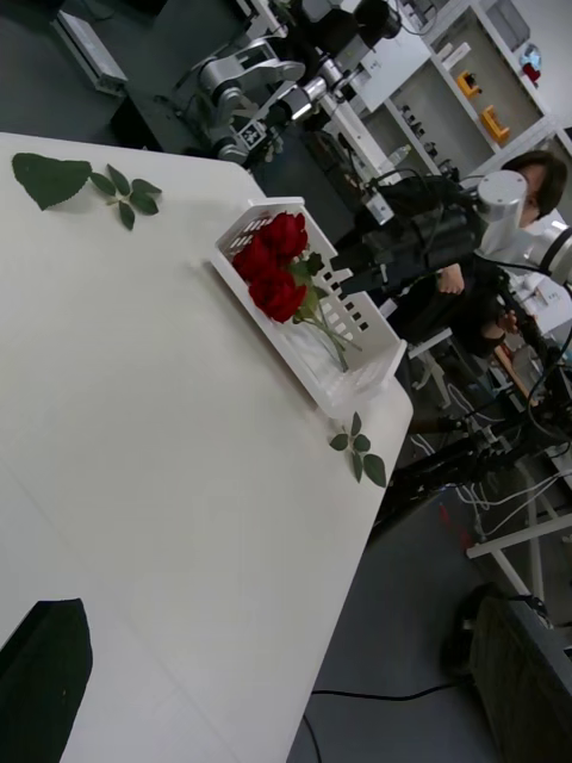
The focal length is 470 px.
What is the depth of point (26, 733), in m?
0.083
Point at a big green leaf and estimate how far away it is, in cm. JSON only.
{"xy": [44, 181], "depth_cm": 56.4}
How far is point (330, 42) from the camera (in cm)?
199.6
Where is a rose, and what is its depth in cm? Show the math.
Pixel: (255, 258)
Endpoints: (238, 271), (268, 249)
Apparent size = sqrt((268 - 238)**2 + (271 - 249)**2) = 37 px
Real size ~ 6.1 cm
Distance from the camera = focal length * real size / apparent size = 470 * 6.1 / 37 = 77.5 cm
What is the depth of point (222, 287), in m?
0.766
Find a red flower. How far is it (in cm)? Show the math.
Pixel: (279, 295)
Endpoints: (257, 278), (297, 309)
Apparent size = sqrt((297 - 257)**2 + (309 - 278)**2) = 51 px
Real size ~ 8.2 cm
Distance from the camera = focal length * real size / apparent size = 470 * 8.2 / 51 = 75.6 cm
